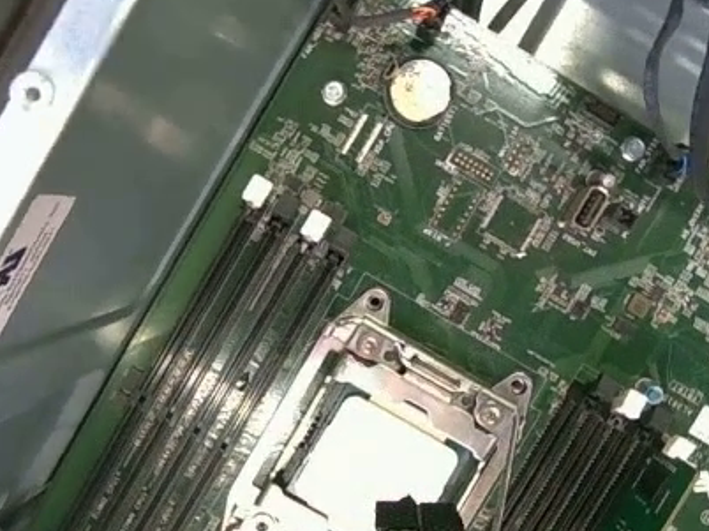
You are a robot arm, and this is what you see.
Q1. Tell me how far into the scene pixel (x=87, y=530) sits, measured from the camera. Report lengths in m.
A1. Somewhere near 0.24 metres.

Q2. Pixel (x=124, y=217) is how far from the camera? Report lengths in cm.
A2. I'd estimate 16 centimetres.

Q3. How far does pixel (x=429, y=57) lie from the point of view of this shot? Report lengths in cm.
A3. Looks like 23 centimetres.

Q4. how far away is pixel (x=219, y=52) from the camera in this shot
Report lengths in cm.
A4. Maybe 16 centimetres.

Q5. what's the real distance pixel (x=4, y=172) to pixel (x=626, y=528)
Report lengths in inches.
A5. They're about 8 inches apart.

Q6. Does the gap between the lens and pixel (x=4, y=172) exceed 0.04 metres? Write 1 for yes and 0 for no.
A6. 1

